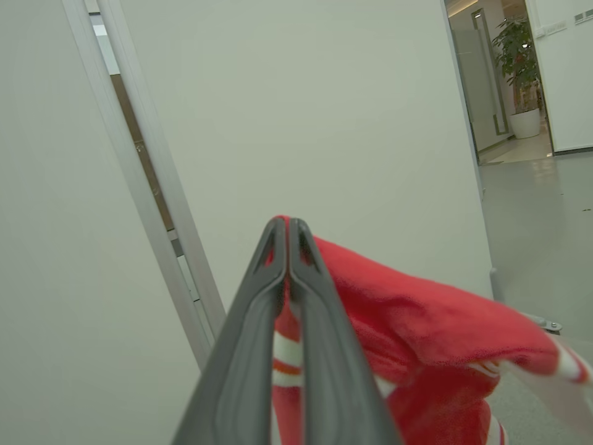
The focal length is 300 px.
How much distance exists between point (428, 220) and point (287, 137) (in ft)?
1.724

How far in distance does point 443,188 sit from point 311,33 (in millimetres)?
606

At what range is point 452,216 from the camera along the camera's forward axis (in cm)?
99.3

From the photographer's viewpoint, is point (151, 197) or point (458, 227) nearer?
point (151, 197)

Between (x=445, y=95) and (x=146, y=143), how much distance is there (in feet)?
2.868

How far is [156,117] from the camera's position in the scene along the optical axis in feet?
1.701

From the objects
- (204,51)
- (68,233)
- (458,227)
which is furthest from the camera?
(458,227)

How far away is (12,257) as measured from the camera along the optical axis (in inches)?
15.73

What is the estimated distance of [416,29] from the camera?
2.948 feet

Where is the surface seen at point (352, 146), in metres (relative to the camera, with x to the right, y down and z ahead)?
(0.141, -0.193, 0.768)

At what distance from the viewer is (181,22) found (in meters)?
0.537

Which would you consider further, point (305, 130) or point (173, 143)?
point (305, 130)

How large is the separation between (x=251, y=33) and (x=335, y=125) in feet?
0.909

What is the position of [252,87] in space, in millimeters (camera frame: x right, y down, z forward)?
(-93, -285, 617)

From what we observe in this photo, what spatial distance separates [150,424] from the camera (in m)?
0.516

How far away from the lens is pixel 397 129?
0.856m

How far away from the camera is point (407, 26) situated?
882 millimetres
